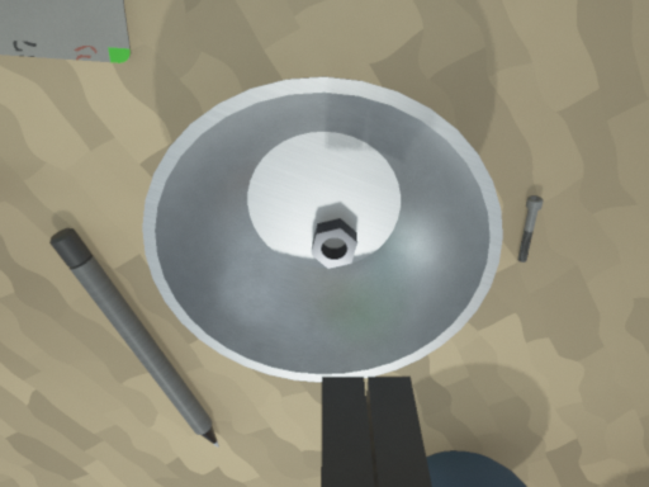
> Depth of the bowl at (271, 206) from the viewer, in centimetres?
14.9
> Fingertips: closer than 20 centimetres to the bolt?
Yes.
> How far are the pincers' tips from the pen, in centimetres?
9.7
